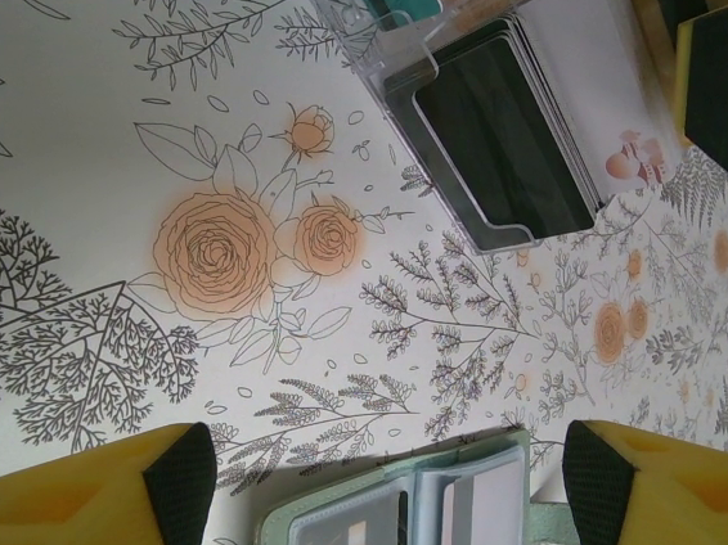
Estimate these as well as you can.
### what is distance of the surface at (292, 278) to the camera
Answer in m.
0.178

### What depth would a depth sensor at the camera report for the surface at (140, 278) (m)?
0.147

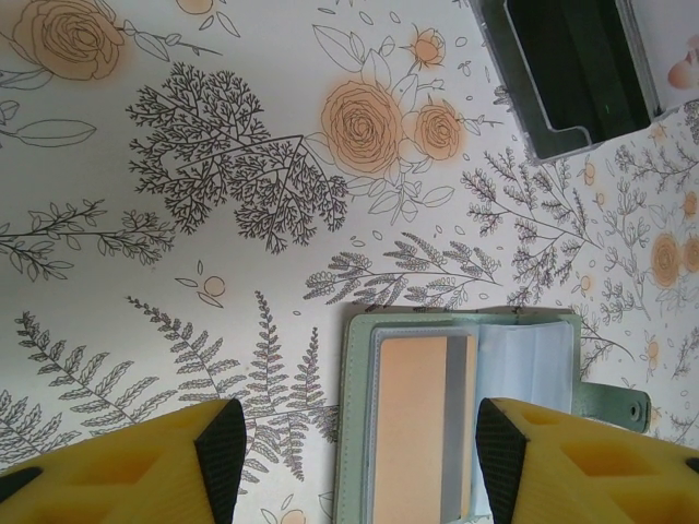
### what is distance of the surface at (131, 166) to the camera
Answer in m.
0.140

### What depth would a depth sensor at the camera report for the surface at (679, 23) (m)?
0.183

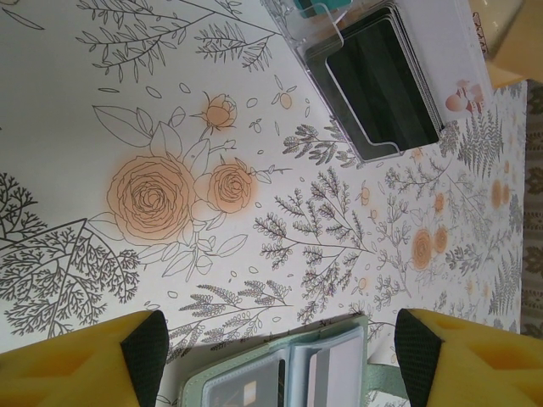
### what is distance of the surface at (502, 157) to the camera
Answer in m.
0.461

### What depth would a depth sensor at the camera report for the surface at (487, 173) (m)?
0.424

